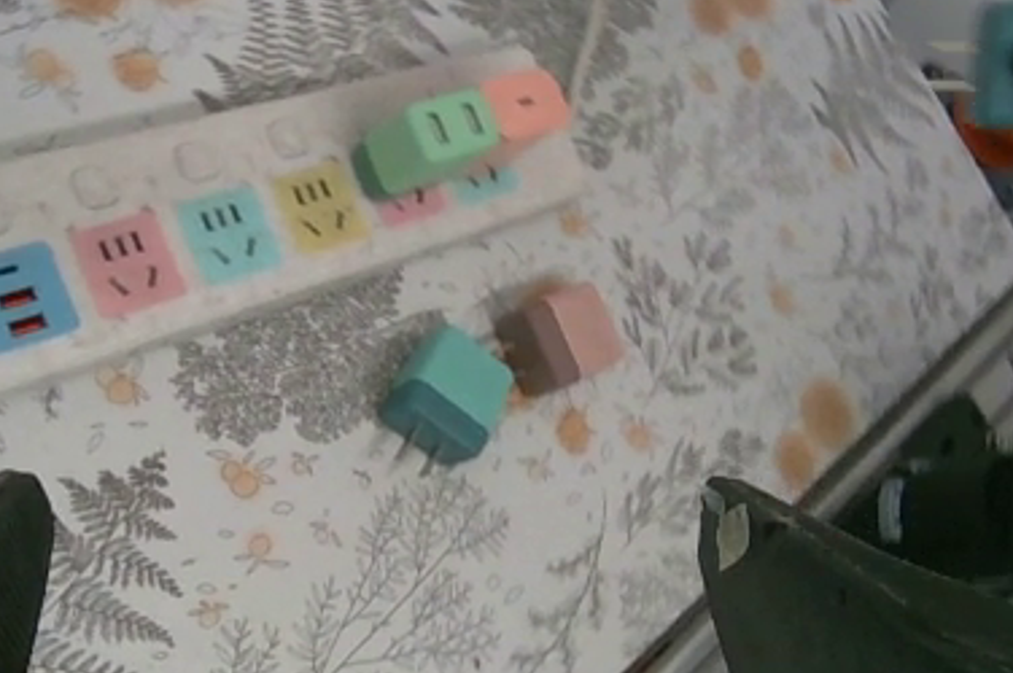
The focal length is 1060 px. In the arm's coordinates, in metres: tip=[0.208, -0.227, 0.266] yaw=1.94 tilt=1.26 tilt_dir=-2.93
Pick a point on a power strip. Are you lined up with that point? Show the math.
Power strip: pixel (63, 259)
Where the gripper would land if lowered straight down: (58, 642)
Error right in the image: about -0.017 m
Error up in the image: about 0.128 m
Image right, in the arm's axes = (cos(yaw), sin(yaw)) = (cos(1.94), sin(1.94)) = (-0.361, 0.933)
Image up, in the arm's axes = (-sin(yaw), cos(yaw)) = (-0.933, -0.361)
Move = error right * image right + error up * image up = -0.017 * (-0.361, 0.933) + 0.128 * (-0.933, -0.361) = (-0.113, -0.062) m
New position = tip + move = (0.208, -0.227) + (-0.113, -0.062) = (0.095, -0.289) m
Length of the move = sqrt((-0.113)^2 + (-0.062)^2) = 0.129 m
Lined up (within 0.02 m)? 0.129 >= 0.02, so no
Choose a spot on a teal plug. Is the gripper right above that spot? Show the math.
Teal plug: pixel (445, 399)
Where the gripper would land if lowered straight down: (58, 642)
Error right in the image: about 0.141 m
Error up in the image: about 0.101 m
Image right, in the arm's axes = (cos(yaw), sin(yaw)) = (cos(1.94), sin(1.94)) = (-0.361, 0.933)
Image up, in the arm's axes = (-sin(yaw), cos(yaw)) = (-0.933, -0.361)
Move = error right * image right + error up * image up = 0.141 * (-0.361, 0.933) + 0.101 * (-0.933, -0.361) = (-0.145, 0.095) m
New position = tip + move = (0.208, -0.227) + (-0.145, 0.095) = (0.063, -0.132) m
Length of the move = sqrt((-0.145)^2 + 0.095^2) = 0.173 m
Lined up (within 0.02 m)? 0.173 >= 0.02, so no
